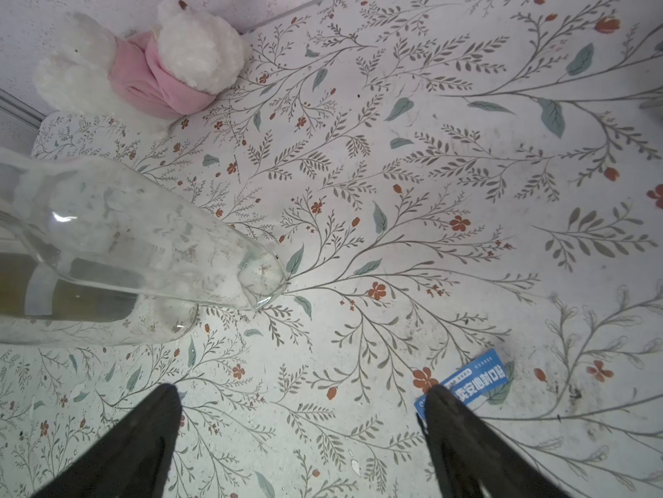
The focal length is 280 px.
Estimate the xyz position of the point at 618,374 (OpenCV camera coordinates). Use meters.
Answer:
(0.189, 0.078, 0.210)

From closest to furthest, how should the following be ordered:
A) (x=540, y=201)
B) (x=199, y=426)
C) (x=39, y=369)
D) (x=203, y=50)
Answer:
(x=540, y=201)
(x=199, y=426)
(x=203, y=50)
(x=39, y=369)

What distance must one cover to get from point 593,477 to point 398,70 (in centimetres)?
36.0

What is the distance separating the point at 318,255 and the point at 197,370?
7.25 inches

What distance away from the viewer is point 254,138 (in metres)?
0.368

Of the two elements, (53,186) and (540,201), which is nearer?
(53,186)

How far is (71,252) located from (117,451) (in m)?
0.112

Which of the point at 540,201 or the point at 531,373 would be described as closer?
the point at 531,373

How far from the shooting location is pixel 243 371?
287 millimetres

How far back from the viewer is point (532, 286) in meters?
0.236

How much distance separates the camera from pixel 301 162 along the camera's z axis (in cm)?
33.2

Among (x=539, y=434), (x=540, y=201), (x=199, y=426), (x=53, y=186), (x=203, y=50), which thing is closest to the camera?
(x=53, y=186)

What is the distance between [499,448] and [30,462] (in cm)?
57.6

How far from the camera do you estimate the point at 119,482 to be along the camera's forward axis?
6.3 centimetres

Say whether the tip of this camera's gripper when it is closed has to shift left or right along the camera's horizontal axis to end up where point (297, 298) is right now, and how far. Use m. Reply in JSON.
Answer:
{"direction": "left", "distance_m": 0.027}

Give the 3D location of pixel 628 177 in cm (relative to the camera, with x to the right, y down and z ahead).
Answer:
(22.3, -5.1, 23.7)

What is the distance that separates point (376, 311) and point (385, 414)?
3.08 inches

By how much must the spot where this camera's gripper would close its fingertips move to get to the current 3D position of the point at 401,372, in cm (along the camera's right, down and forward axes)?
(6.8, 4.8, 15.0)

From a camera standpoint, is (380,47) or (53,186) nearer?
(53,186)

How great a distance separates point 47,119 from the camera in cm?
60.3

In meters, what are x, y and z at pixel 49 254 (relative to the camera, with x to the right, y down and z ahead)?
(-0.138, 0.002, 0.121)

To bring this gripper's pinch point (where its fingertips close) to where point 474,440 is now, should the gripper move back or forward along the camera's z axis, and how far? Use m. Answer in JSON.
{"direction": "back", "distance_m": 0.020}

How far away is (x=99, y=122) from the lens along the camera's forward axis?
518 millimetres

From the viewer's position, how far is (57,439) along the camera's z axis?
0.339 metres

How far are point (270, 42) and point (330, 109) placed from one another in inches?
6.77

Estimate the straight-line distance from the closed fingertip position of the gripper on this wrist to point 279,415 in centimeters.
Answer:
20.0

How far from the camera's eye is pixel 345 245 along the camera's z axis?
28.9 cm
